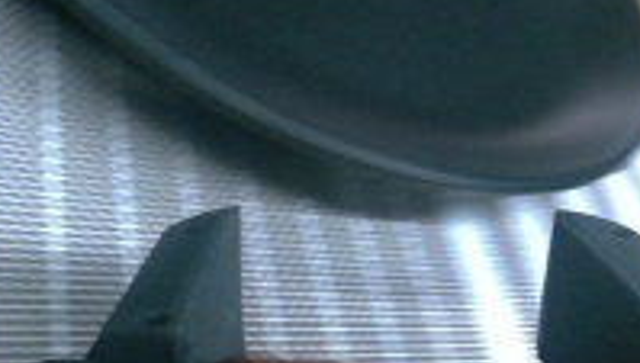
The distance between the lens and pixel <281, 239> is 144 millimetres.
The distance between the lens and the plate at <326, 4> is 183 millimetres.
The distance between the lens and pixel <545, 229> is 184 millimetres.
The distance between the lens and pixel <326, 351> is 132 millimetres.
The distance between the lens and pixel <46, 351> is 110 millimetres.
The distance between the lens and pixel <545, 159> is 162 millimetres.
